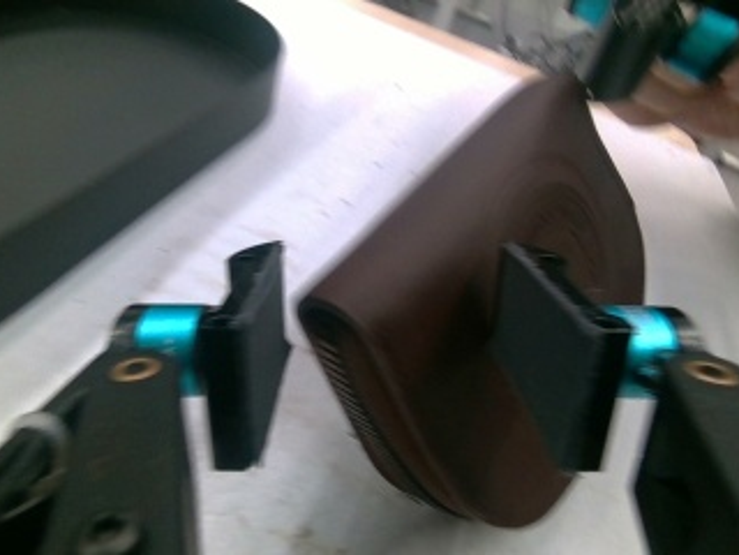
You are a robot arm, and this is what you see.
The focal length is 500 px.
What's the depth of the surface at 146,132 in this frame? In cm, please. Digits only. 22.0
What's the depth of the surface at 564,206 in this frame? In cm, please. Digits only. 13.9
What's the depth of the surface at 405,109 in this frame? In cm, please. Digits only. 31.5
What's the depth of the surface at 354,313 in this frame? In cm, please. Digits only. 8.3
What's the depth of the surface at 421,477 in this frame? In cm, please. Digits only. 9.6
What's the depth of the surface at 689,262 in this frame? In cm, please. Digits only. 27.9
